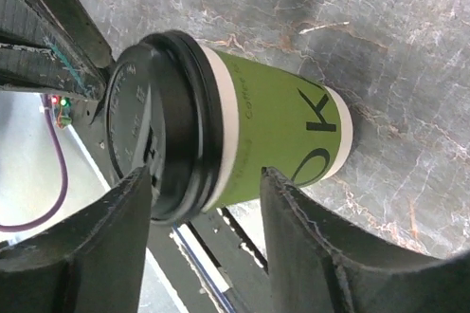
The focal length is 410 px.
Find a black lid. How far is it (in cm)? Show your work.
Location: (162, 101)
Opposite edges: (153, 34), (174, 222)
Size in pixels = √((174 − 153)² + (222 − 34)²) = 189 px
Real size ≈ 8.1 cm
Distance = focal length × real size / size in pixels = 410 × 8.1 / 189 = 17.6 cm
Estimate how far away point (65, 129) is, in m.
0.51
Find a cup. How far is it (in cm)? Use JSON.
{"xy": [215, 117], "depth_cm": 16.2}
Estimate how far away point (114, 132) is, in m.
0.20
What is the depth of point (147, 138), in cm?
17.3
